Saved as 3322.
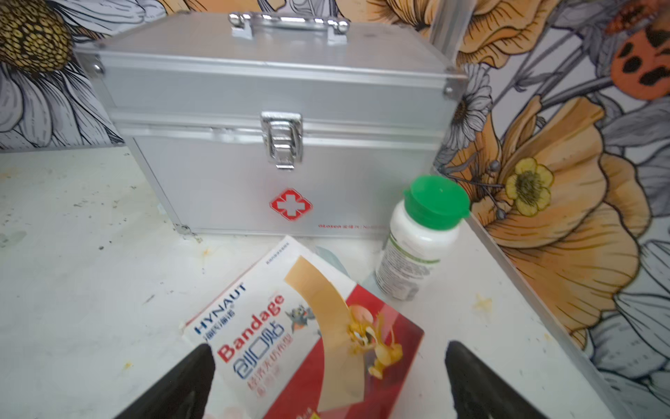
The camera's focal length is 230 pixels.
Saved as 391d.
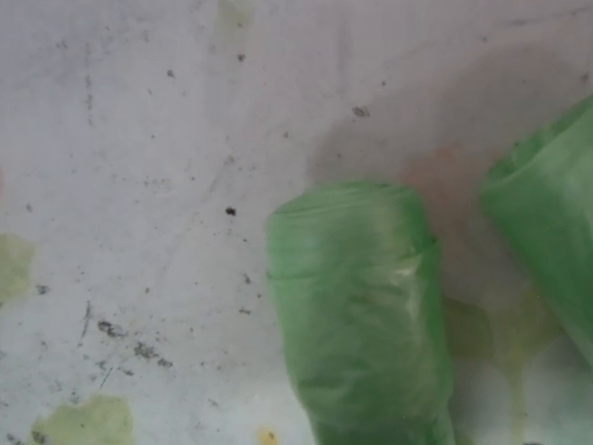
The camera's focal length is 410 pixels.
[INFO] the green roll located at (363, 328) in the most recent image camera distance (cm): 8.5
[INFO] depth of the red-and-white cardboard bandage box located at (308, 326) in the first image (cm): 16.1
